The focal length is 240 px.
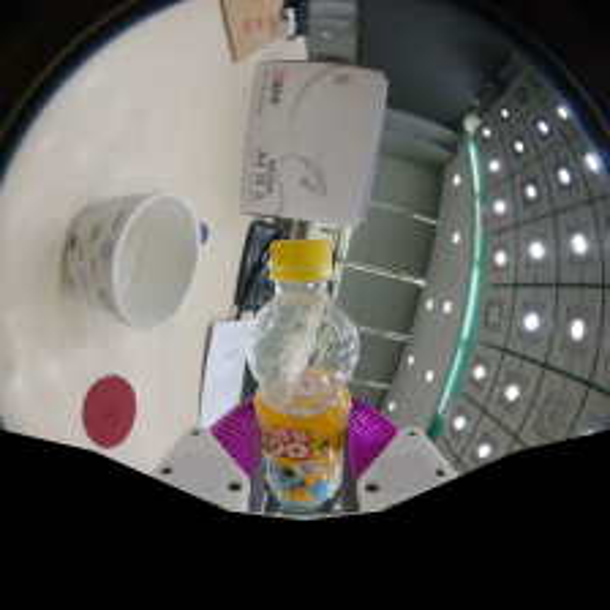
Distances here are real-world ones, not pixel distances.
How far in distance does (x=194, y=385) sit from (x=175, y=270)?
0.892 feet

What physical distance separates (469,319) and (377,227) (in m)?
2.81

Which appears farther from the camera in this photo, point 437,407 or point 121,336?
point 437,407

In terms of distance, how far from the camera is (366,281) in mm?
5154

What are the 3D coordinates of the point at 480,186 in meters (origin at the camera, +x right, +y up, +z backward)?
(2.889, 1.939, -2.709)

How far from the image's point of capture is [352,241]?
496.1cm

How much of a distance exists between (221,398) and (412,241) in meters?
5.24

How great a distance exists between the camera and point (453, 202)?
3699 mm

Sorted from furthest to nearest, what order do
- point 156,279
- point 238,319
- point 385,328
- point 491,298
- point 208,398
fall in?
point 385,328 > point 491,298 > point 238,319 > point 208,398 > point 156,279

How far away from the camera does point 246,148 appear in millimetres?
344

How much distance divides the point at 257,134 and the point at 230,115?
0.07 metres

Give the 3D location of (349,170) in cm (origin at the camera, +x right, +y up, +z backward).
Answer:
(7.2, 21.7, -33.8)

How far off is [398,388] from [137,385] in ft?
18.55

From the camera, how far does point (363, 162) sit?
0.33 meters

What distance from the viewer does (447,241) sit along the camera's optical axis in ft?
12.83

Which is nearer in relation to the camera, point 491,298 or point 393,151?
point 491,298

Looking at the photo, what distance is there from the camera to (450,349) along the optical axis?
317.8cm

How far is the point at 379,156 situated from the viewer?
435.6 cm

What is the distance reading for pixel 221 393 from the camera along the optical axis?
48.5cm

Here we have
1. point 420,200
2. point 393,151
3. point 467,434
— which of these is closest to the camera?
point 467,434

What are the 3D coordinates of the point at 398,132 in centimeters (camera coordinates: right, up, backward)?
(174.8, 321.5, -329.3)

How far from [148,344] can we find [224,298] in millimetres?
222

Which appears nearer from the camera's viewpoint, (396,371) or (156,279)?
(156,279)
